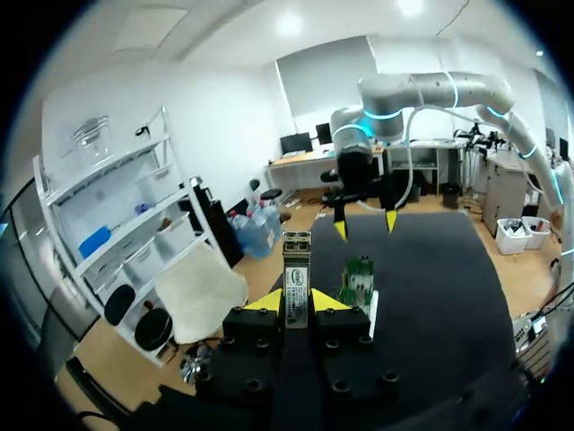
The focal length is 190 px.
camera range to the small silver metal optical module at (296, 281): 11 cm
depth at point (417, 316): 32 cm
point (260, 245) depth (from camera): 200 cm
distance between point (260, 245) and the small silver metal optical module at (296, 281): 194 cm
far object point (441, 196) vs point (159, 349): Point (441, 196)
